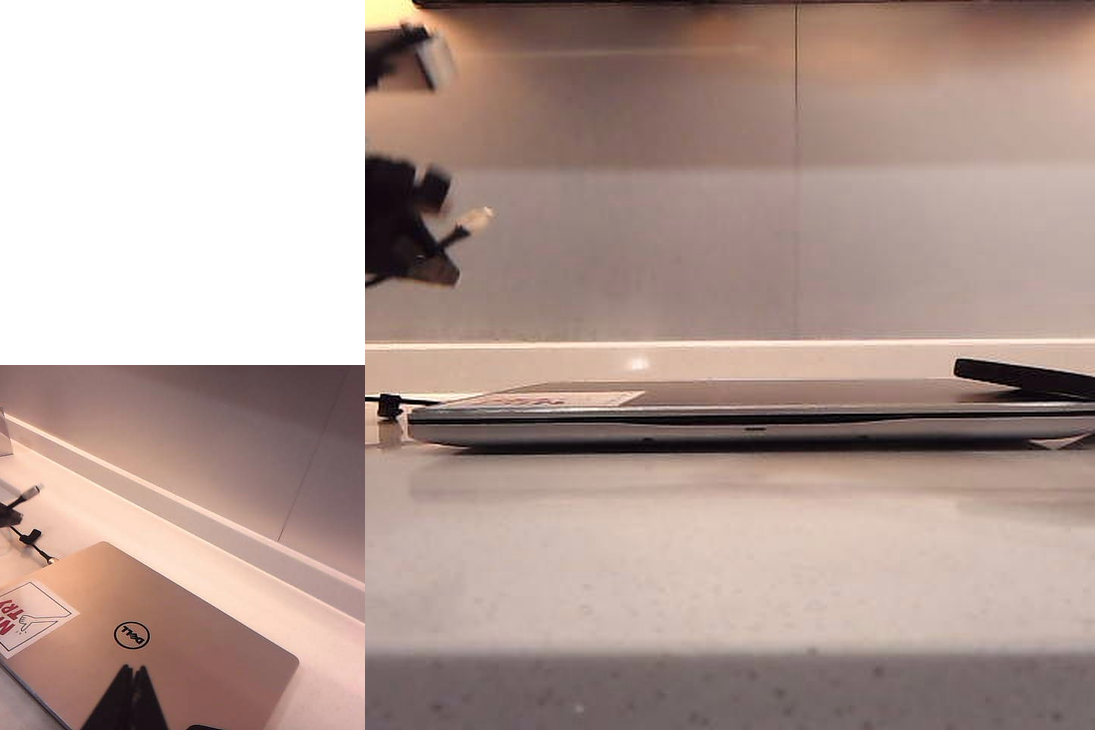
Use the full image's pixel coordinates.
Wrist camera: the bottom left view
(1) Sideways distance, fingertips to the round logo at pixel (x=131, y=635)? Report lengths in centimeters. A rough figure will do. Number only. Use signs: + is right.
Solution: -4
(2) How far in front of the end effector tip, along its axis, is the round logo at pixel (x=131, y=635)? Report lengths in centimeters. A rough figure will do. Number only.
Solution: 21
